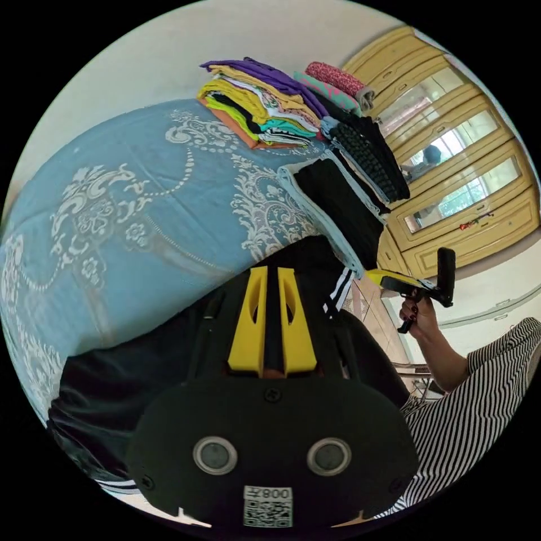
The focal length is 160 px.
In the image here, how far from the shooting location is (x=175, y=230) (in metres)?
0.301

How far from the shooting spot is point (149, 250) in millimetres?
266

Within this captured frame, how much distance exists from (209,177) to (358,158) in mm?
705

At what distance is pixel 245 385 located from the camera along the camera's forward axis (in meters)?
0.050

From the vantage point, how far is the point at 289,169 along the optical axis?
419 mm

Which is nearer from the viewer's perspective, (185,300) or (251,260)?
(185,300)

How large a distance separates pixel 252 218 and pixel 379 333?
6.811 feet

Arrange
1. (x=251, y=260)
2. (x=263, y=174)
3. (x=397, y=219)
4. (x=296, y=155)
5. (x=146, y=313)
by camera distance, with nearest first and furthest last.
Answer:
(x=146, y=313) < (x=251, y=260) < (x=263, y=174) < (x=296, y=155) < (x=397, y=219)

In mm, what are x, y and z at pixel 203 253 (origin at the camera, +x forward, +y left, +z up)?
(319, 145, 48)

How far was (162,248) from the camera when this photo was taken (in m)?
0.280

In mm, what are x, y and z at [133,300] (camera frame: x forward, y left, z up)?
(231, 265, -47)

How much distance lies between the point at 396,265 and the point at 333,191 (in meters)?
1.581

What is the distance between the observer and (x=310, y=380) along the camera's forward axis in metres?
0.051

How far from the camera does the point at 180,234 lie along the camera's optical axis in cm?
30.4

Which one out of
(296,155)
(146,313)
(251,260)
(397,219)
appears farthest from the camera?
(397,219)

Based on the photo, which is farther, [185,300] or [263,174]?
[263,174]

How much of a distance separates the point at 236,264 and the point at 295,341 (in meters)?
0.294

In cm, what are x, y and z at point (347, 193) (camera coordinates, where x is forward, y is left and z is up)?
(50.6, -28.2, 30.5)

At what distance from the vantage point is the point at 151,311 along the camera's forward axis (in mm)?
244

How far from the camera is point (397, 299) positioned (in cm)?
154.8

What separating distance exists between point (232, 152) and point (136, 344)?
1.944 ft

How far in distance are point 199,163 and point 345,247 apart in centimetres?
51.0

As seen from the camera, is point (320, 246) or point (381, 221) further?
point (381, 221)
